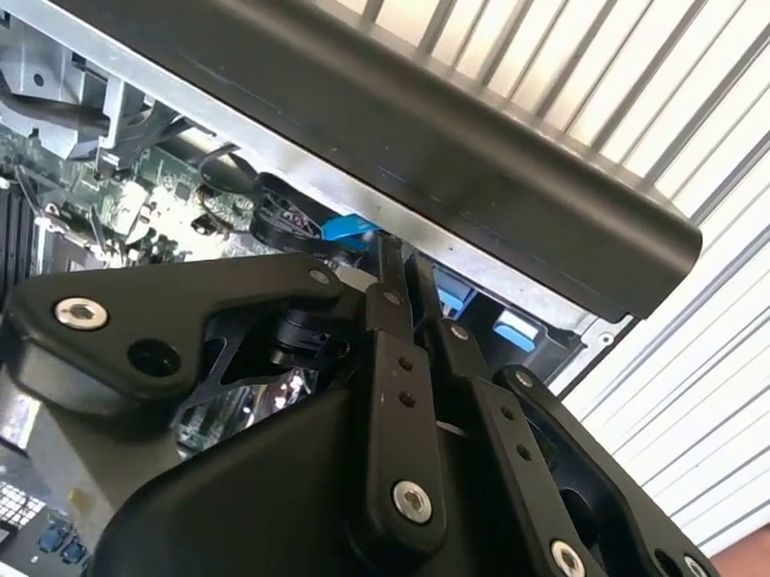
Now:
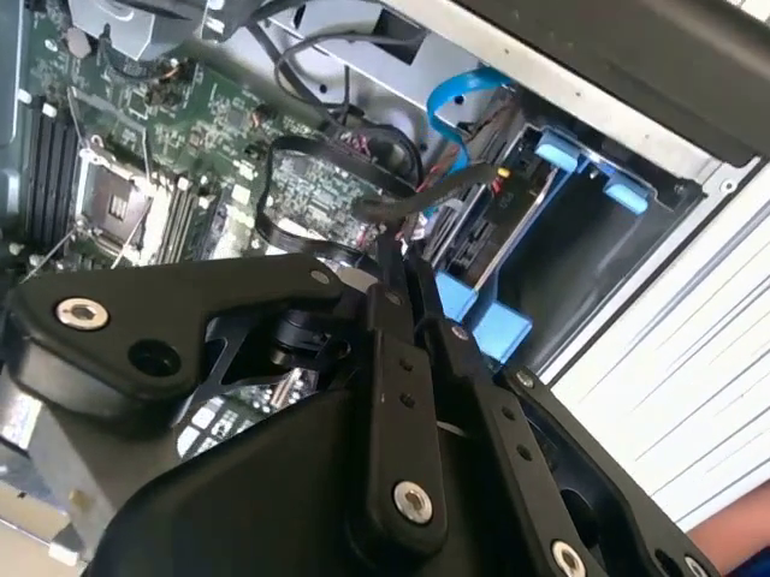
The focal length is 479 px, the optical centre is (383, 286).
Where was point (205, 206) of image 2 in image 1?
hidden
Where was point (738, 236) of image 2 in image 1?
[682, 314]
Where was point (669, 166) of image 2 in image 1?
[546, 317]
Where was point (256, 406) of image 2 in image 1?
hidden
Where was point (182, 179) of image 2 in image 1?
[132, 250]
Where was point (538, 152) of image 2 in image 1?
hidden
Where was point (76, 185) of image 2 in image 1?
[35, 250]
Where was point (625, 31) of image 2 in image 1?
[489, 196]
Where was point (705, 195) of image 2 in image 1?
[585, 345]
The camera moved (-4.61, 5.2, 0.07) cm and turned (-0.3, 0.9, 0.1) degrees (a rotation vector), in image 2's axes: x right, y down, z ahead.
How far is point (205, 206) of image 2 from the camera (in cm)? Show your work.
In image 1: hidden, so can't triangulate
Depth by eye ~ 36.3 cm
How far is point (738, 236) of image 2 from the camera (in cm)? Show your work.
In image 1: (682, 314)
Lens distortion: small
With the camera's turn undone = (682, 314) rotated by (0.3, -0.9, -0.1) degrees = (672, 311)
Parallax in y = 311 - 236 = 75 px
Pixels from centre = 311 - 286 = 25 px
Depth = (focal length * move down - pixels from centre * move ahead) / parallax = (479 * 5.2 - 25 * 0.07) / 75 = (2490.8 - 1.75) / 75 = 2489.05 / 75 = 33.2 cm
